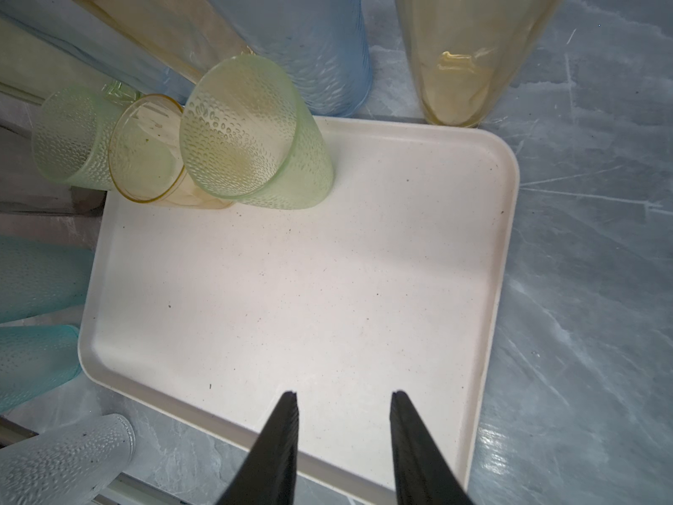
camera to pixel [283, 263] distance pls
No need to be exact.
0.26 m.
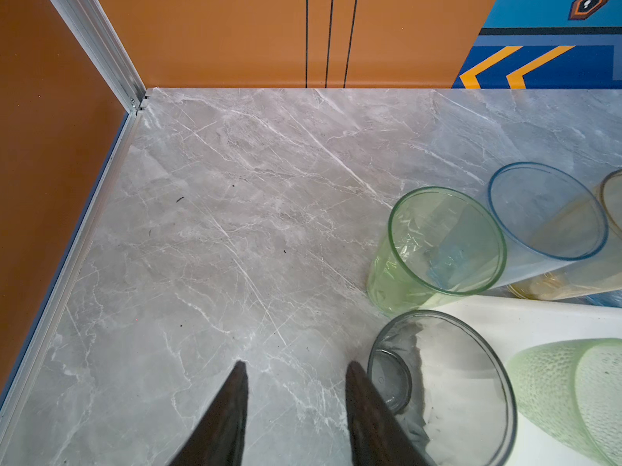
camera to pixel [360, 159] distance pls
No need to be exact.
0.41 m.
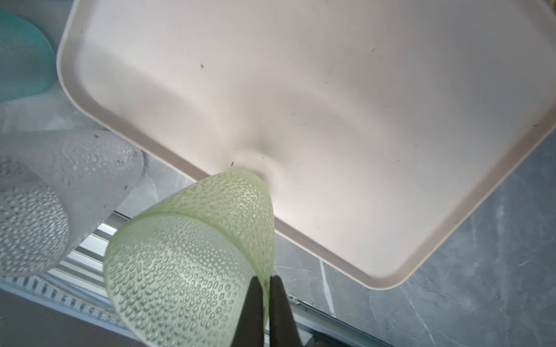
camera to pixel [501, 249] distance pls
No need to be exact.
0.26 m.
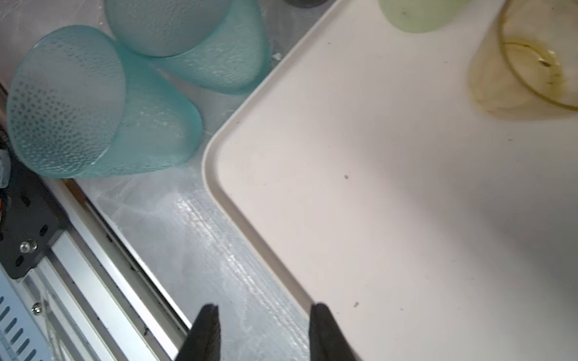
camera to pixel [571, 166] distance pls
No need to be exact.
0.23 m.
